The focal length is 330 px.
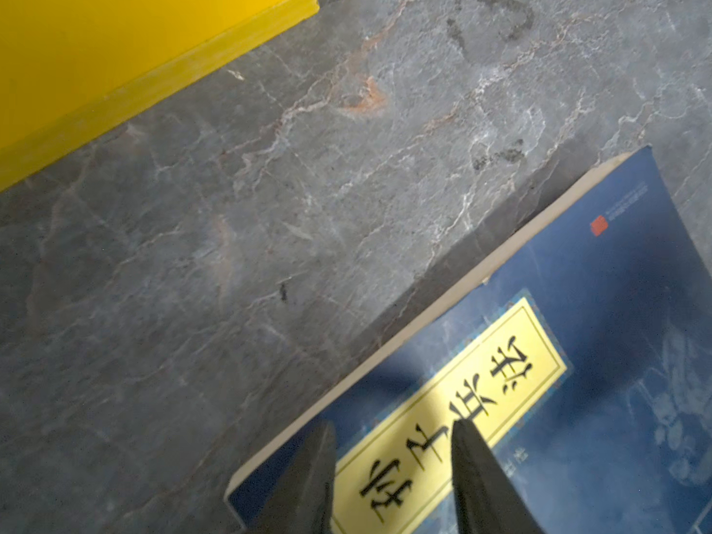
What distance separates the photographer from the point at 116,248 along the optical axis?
0.108 meters

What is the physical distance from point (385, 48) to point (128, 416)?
0.150m

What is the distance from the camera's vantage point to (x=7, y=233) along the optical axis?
10.4 centimetres

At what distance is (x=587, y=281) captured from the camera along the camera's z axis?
115mm

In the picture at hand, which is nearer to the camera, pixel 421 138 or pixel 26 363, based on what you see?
pixel 26 363

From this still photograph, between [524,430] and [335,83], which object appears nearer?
[524,430]

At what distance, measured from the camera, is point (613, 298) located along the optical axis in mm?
117

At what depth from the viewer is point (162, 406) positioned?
0.345ft

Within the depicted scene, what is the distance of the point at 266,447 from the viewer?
0.352 ft

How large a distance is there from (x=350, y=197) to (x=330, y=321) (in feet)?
0.140

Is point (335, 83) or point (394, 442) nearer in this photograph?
point (394, 442)

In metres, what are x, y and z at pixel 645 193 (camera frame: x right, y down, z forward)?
(0.120, -0.029, 0.123)

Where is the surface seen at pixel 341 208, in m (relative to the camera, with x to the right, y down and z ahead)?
(-0.005, -0.020, 0.120)

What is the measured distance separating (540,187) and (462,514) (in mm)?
119

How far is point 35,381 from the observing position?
0.333 feet

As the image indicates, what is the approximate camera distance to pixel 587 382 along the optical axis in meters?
0.111

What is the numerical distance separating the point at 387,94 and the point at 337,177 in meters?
0.039

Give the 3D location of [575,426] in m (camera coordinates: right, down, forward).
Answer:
(0.077, 0.052, 0.109)

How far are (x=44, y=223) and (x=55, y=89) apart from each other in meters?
0.036

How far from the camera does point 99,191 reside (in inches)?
4.29

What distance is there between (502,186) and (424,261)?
0.157ft
